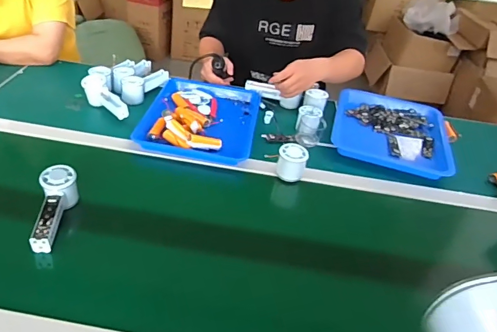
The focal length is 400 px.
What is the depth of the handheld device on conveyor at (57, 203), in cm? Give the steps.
Edge pixels: (61, 164), (47, 253)
Physical span ≈ 14.8 cm
Span in pixels = √((61 − 47)² + (253 − 164)²) = 90 px
Distance = focal length × physical span / span in pixels = 400 × 14.8 / 90 = 65.8 cm
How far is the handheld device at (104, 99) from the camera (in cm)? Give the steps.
Edge pixels: (86, 75), (121, 120)
Physical span ≈ 13.4 cm
Span in pixels = √((121 − 86)² + (120 − 75)²) = 57 px
Distance = focal length × physical span / span in pixels = 400 × 13.4 / 57 = 94.0 cm
